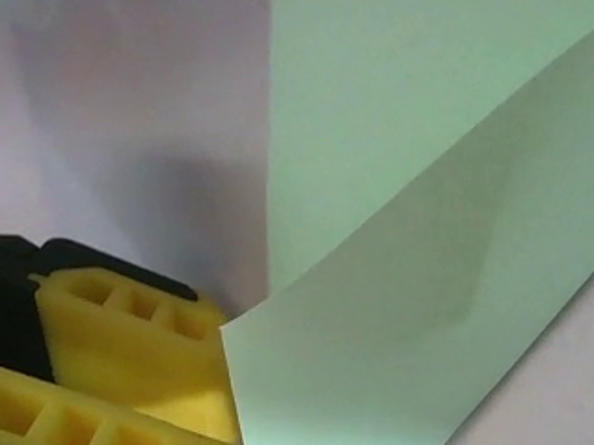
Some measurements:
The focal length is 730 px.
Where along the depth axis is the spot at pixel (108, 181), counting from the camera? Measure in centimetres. The camera is 25.4 cm from the spot at pixel (108, 181).
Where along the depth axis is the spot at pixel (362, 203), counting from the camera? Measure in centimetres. The camera is 14.3 cm from the spot at pixel (362, 203).
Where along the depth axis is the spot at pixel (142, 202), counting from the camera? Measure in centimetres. The camera is 23.3 cm from the spot at pixel (142, 202).
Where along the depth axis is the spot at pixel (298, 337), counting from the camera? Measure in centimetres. The camera is 15.2 cm from the spot at pixel (298, 337).
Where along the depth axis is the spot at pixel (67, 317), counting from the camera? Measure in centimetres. The camera is 17.0 cm from the spot at pixel (67, 317).
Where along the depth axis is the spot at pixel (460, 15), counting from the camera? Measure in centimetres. The camera is 11.6 cm from the spot at pixel (460, 15).
